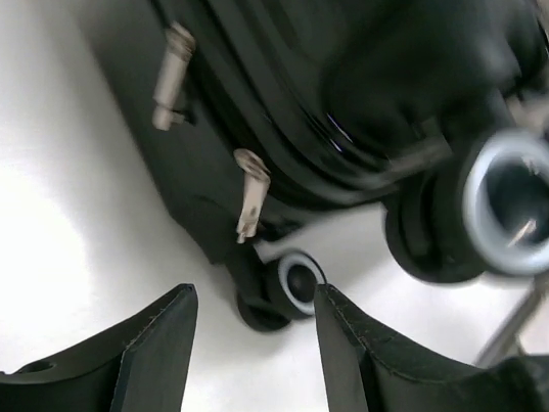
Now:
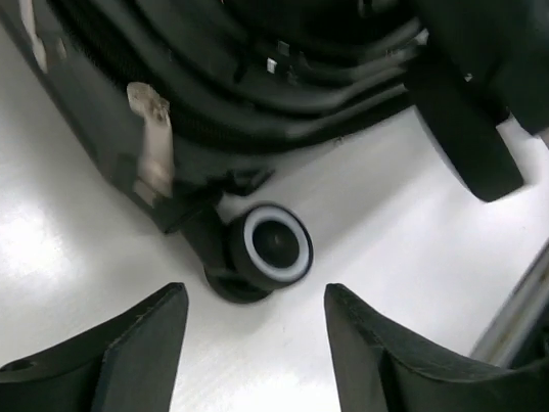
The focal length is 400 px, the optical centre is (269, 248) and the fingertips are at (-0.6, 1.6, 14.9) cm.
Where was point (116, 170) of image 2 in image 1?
[185, 207]
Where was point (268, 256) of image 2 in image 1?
[295, 291]
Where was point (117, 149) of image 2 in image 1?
[193, 192]
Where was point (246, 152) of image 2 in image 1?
[298, 206]
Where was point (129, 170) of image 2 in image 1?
[199, 208]
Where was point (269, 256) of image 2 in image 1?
[296, 292]
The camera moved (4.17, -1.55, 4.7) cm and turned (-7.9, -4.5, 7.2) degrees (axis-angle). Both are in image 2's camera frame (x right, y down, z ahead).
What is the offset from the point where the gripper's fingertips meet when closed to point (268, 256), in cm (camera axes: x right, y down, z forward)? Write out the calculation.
In image 1: (295, 291)
Lens distortion: small
Without the rotation = (295, 291) rotated by (7.9, 4.5, -7.2) degrees = (328, 230)
Shift in x = 328 − 268 = 60 px
Pixels from centre = 328 − 269 = 59 px
Depth = (focal length × move right − pixels from centre × move ahead) / shift = (400 × 4.17 − 59 × 4.7) / 60 = (1668 − 277.3) / 60 = 1390.7 / 60 = 23.2 cm
Right of the camera = (x − centre x) × depth / focal length = (268 − 269) × 23.2 / 400 = -0.1 cm
Down from the camera = (y − centre y) × depth / focal length = (256 − 248) × 23.2 / 400 = 0.5 cm
Offset = (right, down, depth) − fingertips = (-0.1, 0.5, 23.2) − (-0.6, 1.6, 14.9) = (0.5, -1.1, 8.3) cm
Would closing now pinch that exact spot? no
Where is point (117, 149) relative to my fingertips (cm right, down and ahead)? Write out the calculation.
In image 1: (193, 192)
Lens distortion: small
Without the rotation = (193, 192) rotated by (7.9, 4.5, -7.2) degrees = (213, 144)
Shift in x = 213 − 117 = 96 px
Pixels from centre = 213 − 269 = -56 px
Depth = (focal length × move right − pixels from centre × move ahead) / shift = (400 × 4.17 − (-56) × 4.7) / 96 = (1668 − (-263.2)) / 96 = 1931.2 / 96 = 20.1 cm
Right of the camera ≈ -7.8 cm
Down from the camera ≈ -5.0 cm
Offset = (right, down, depth) − fingertips = (-7.8, -5.0, 20.1) − (-0.6, 1.6, 14.9) = (-7.2, -6.6, 5.2) cm
Would closing now pinch that exact spot? no
